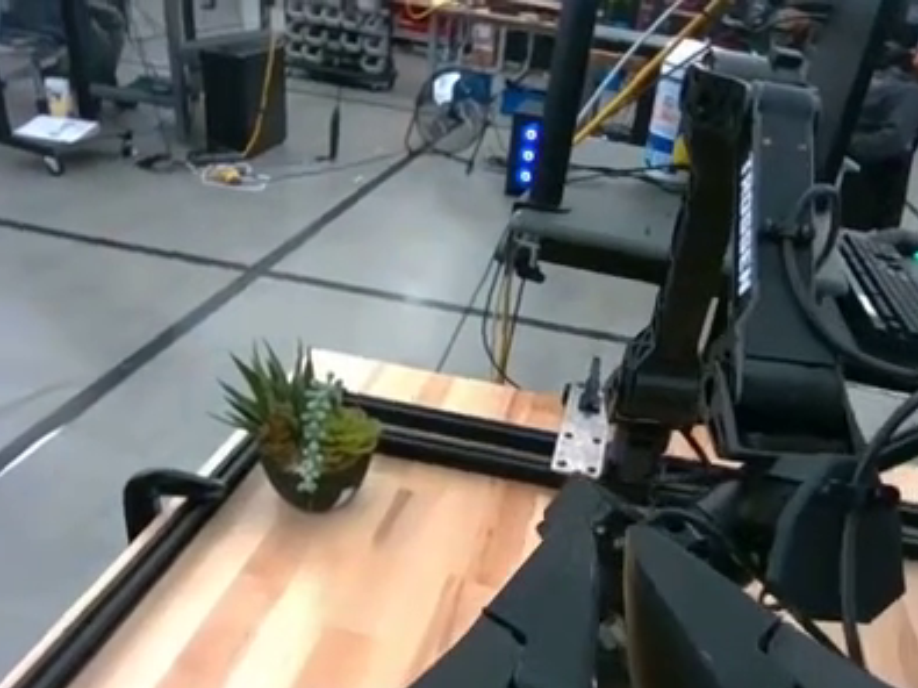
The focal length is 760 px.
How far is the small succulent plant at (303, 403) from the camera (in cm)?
64.6
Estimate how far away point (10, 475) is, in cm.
189.8
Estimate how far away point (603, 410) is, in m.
0.858
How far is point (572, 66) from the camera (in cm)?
97.4
